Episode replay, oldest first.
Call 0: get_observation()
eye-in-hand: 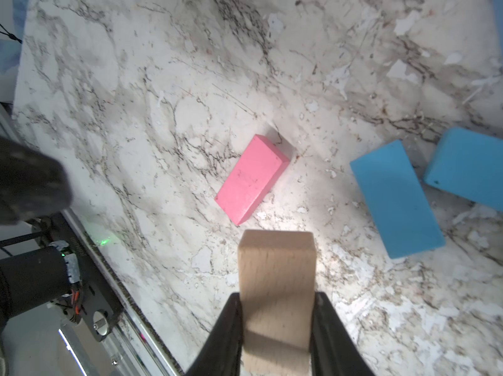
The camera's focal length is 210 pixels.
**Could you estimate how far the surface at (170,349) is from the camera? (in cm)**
24.8

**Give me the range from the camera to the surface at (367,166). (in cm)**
11.5

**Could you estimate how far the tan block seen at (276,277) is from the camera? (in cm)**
7.8

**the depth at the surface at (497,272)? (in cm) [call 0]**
10.1

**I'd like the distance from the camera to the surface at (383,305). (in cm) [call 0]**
13.1

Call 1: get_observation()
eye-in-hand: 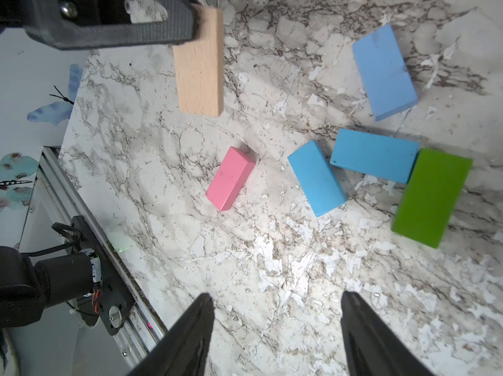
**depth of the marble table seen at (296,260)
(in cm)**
20.1

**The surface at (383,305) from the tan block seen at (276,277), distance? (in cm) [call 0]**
10.3

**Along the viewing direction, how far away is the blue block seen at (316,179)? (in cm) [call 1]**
17.8

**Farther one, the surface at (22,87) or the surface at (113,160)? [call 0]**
surface at (22,87)

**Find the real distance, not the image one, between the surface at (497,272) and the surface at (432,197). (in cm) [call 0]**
4.8

